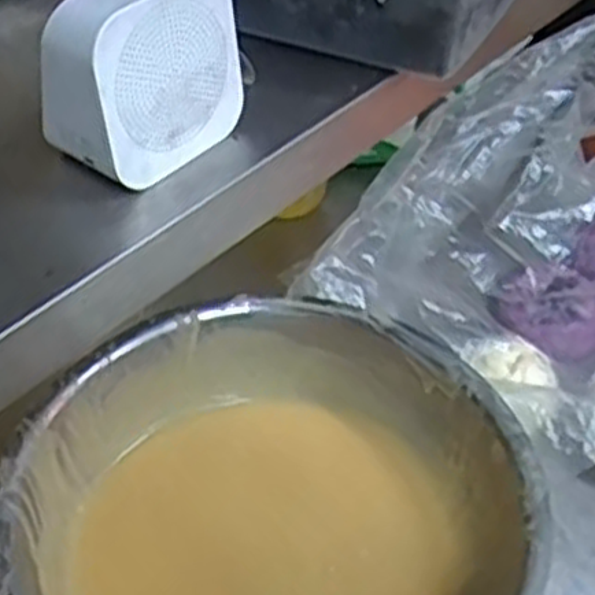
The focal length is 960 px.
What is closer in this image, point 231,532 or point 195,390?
point 231,532

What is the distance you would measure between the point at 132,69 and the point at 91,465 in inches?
12.94

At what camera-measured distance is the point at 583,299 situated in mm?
782

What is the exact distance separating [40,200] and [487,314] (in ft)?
1.290

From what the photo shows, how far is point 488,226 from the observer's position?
2.583 feet

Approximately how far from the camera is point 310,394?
716mm

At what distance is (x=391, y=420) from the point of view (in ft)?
2.282

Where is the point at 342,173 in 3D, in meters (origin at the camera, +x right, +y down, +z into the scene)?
(0.045, -0.125, 0.967)

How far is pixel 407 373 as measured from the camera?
26.74 inches

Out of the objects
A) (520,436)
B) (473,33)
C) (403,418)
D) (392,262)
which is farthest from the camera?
(392,262)

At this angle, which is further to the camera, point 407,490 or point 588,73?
point 588,73

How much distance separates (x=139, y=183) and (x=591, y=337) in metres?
0.444

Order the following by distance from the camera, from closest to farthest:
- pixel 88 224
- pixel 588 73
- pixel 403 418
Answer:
pixel 88 224, pixel 403 418, pixel 588 73

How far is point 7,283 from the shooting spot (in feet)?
1.424

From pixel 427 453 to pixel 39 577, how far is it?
0.270 metres

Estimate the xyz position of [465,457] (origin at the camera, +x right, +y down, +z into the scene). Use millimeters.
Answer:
(112, 106, 653)

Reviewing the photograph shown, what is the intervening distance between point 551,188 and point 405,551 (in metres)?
0.338

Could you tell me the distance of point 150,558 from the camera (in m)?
0.625

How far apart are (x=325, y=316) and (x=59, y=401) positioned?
19.5 cm

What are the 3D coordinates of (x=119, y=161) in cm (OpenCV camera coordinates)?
(-8.3, -6.4, 44.8)

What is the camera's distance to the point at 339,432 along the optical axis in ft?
2.264

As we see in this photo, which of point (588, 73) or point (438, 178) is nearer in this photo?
point (438, 178)

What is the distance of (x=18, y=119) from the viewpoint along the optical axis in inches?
20.37
